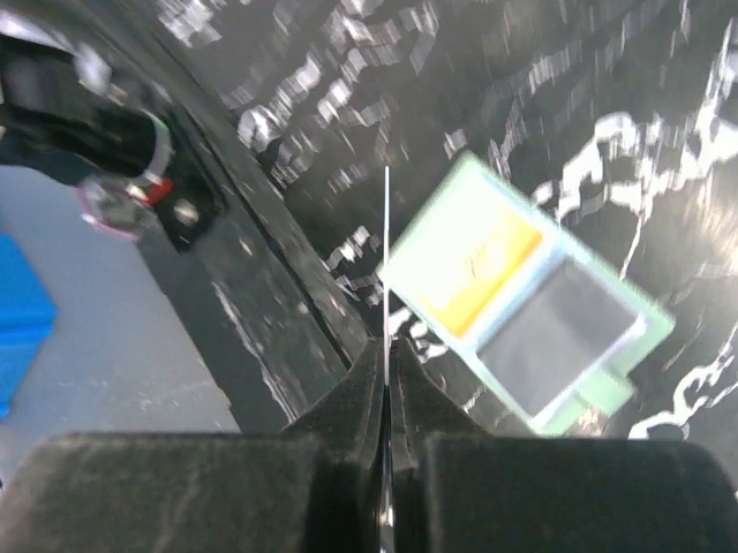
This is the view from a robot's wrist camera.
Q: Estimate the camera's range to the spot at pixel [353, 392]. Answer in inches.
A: 3.9 in.
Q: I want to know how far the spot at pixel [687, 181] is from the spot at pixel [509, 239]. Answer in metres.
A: 0.103 m.
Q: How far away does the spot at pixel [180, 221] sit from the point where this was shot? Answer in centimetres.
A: 45.7 cm.
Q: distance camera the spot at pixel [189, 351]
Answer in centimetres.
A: 45.8 cm.
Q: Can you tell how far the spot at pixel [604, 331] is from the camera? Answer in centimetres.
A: 28.6 cm.
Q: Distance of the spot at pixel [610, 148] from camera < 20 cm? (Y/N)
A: N.
